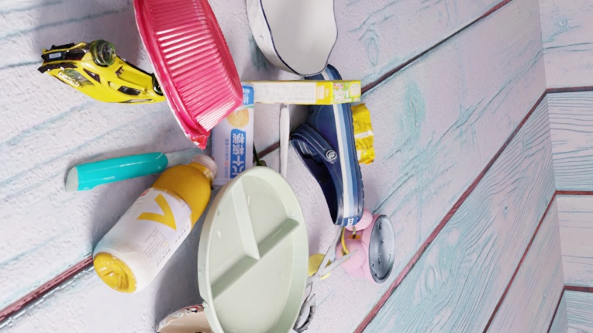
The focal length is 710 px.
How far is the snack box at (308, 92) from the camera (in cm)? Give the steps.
Edges: (241, 85), (361, 85)
Physical size across the line of sight ≈ 16.2 cm
Size in the image = 361 - 241 = 120 px
Depth = focal length · physical size / size in the image = 710 · 16.2 / 120 = 95.8 cm
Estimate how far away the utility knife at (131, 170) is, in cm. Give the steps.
Edges: (65, 181), (201, 153)
Physical size across the line of sight ≈ 15.5 cm
Size in the image = √((201 - 65)² + (181 - 153)²) = 139 px
Depth = focal length · physical size / size in the image = 710 · 15.5 / 139 = 79.2 cm
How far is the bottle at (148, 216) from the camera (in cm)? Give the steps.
Edges: (214, 162), (106, 284)
Physical size across the line of sight ≈ 17.9 cm
Size in the image = √((214 - 106)² + (284 - 162)²) = 163 px
Depth = focal length · physical size / size in the image = 710 · 17.9 / 163 = 78.0 cm
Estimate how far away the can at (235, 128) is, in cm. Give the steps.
Edges: (242, 83), (241, 172)
Physical size across the line of sight ≈ 11.3 cm
Size in the image = √((242 - 241)² + (172 - 83)²) = 89 px
Depth = focal length · physical size / size in the image = 710 · 11.3 / 89 = 90.1 cm
